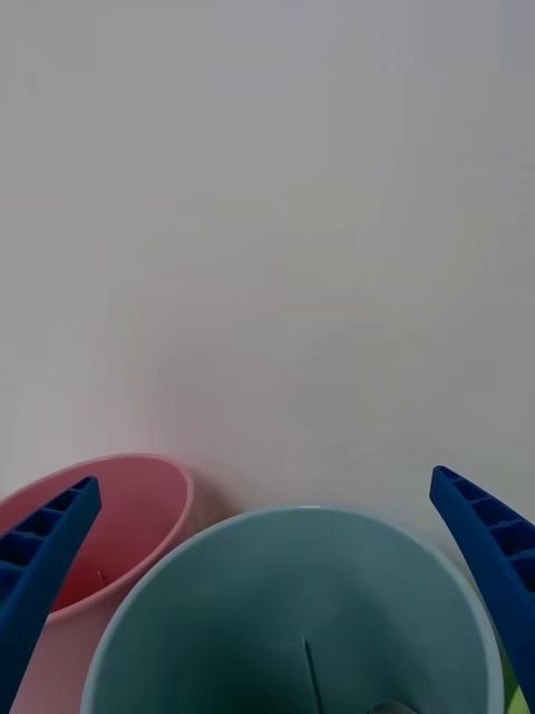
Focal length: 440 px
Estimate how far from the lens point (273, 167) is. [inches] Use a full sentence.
From the lens, point (273, 167) is about 8.6 in away.
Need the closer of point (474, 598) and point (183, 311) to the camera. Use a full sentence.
Point (474, 598) and point (183, 311) differ in depth, and the closer of them is point (474, 598).
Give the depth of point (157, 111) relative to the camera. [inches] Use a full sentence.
Seen from the camera, point (157, 111) lies at a depth of 9.7 in.
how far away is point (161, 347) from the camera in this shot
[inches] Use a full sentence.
Point (161, 347) has a depth from the camera of 12.6 in.
